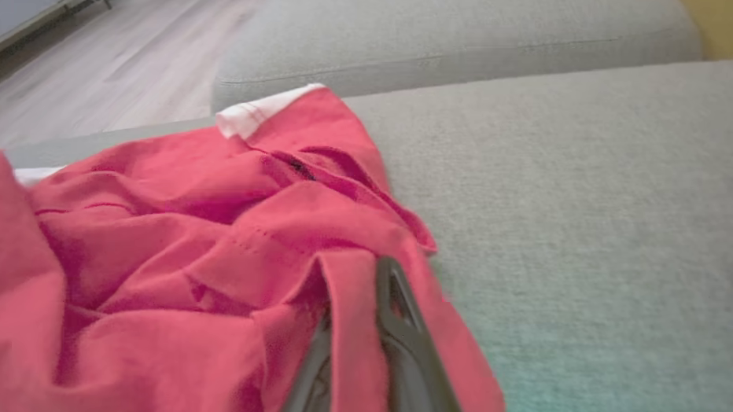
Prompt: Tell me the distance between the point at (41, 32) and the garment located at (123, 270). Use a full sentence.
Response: The point at (41, 32) and the garment located at (123, 270) are 125.6 in apart.

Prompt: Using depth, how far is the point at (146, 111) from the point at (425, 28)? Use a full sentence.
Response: The straight-line distance between the point at (146, 111) and the point at (425, 28) is 45.4 in.

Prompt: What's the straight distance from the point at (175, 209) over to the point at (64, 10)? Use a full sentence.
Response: distance from the point at (175, 209) to the point at (64, 10) is roughly 125.6 in

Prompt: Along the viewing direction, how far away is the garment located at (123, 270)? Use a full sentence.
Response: Measured from the camera, the garment located at (123, 270) is 5.1 in away.

